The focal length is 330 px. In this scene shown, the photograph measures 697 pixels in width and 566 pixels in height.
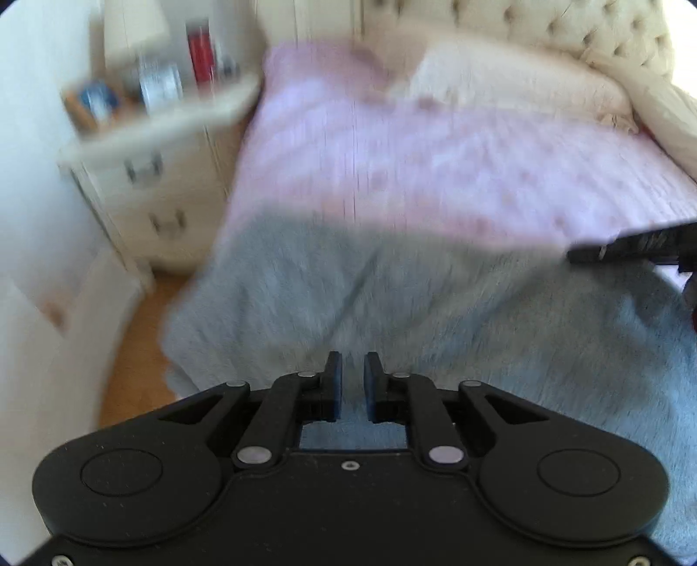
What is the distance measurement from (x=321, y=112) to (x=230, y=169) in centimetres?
32.9

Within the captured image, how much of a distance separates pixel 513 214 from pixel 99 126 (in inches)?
37.84

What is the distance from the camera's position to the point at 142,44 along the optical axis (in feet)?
1.727

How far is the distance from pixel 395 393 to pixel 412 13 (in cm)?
93.3

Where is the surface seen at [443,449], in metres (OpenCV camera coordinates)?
(0.019, 0.034, 0.060)

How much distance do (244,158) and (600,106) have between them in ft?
2.447

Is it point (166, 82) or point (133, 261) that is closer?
point (166, 82)

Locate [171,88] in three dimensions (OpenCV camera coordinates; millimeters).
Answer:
(-471, -519, 636)

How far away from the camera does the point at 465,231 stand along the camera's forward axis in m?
0.272

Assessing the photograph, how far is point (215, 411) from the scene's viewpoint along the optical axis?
7.4 cm

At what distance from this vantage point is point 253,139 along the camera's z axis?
44.2cm

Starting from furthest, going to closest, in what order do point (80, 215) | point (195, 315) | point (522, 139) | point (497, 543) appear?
1. point (80, 215)
2. point (522, 139)
3. point (195, 315)
4. point (497, 543)

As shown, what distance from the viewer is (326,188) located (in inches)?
12.63

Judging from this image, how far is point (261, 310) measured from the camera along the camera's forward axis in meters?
0.202

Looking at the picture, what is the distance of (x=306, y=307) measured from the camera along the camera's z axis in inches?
7.86

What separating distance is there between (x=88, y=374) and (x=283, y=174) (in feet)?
2.852

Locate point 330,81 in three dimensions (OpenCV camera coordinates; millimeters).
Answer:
(-43, -413, 560)

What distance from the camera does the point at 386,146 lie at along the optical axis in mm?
376

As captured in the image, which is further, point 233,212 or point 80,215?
point 80,215

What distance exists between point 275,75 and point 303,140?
0.405 m

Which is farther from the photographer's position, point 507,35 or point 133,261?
point 133,261

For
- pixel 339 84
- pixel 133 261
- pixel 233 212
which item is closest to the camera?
pixel 233 212

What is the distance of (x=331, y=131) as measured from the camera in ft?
1.346
